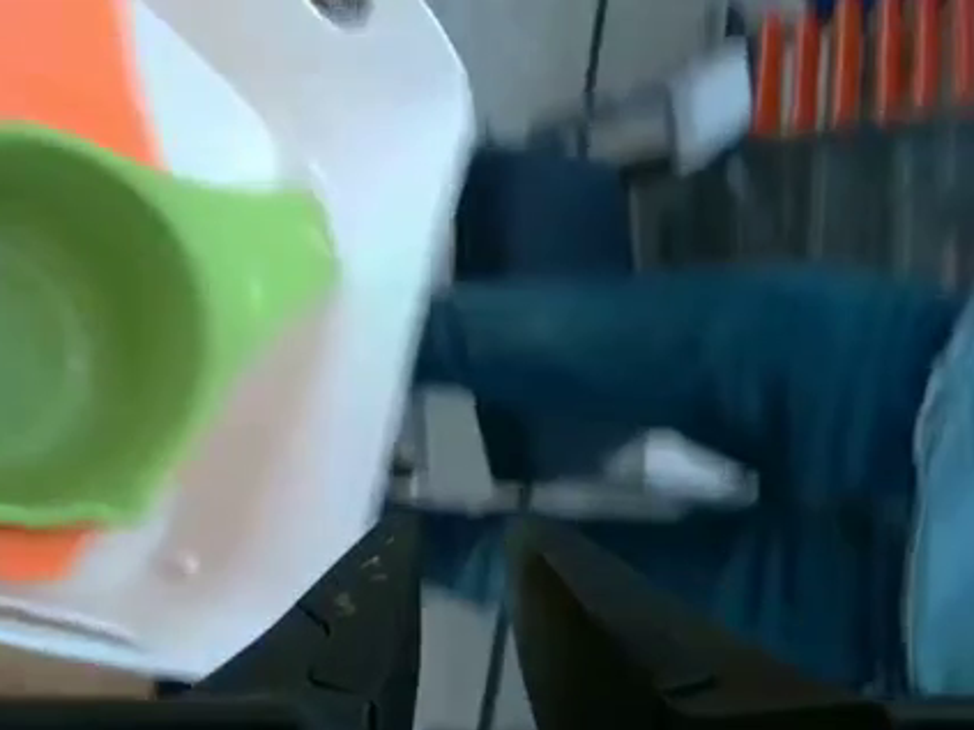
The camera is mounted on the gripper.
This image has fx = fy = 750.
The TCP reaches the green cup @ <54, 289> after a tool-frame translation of 3.9 inches left, 0.9 inches up and 3.6 inches forward.
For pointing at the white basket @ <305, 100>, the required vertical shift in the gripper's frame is up.
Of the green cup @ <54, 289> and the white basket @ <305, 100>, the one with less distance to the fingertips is the green cup.
